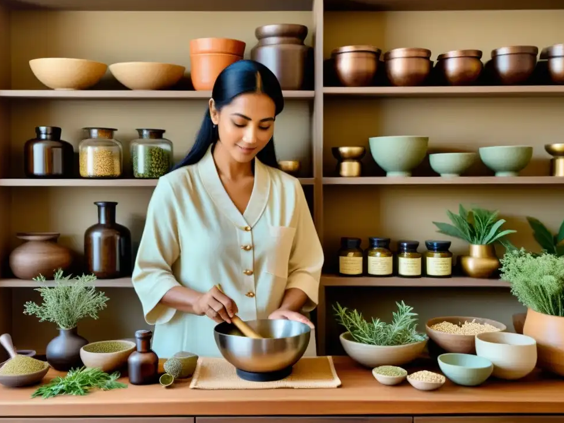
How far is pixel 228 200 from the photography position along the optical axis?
2.02 meters

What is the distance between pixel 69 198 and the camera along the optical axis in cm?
272

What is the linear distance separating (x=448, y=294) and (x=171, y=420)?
1664 mm

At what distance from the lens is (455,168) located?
2460mm

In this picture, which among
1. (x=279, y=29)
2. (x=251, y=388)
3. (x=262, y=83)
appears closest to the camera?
(x=251, y=388)

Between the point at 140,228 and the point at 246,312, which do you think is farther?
the point at 140,228

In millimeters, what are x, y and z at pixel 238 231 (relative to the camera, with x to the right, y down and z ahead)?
(-153, 71, 2005)

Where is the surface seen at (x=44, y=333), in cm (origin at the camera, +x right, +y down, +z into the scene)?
(-114, 58, 273)

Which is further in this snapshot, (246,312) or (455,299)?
(455,299)

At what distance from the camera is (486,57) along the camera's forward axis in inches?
105

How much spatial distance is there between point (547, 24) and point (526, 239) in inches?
40.2

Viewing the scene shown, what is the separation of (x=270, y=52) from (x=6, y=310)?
1.68m

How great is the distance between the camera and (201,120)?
271 cm

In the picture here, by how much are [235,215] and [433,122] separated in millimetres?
1208

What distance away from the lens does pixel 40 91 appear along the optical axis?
7.89ft

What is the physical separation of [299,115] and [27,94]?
47.0 inches

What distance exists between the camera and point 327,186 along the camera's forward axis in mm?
2721

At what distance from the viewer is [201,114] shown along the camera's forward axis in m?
2.70

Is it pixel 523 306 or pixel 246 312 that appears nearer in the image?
pixel 246 312

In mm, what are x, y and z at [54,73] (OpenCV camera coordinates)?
(-957, -579, 2395)

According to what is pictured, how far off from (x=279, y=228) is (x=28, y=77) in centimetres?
151

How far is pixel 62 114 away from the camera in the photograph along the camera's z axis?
2690 millimetres

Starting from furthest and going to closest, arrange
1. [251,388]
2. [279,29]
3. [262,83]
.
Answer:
[279,29]
[262,83]
[251,388]
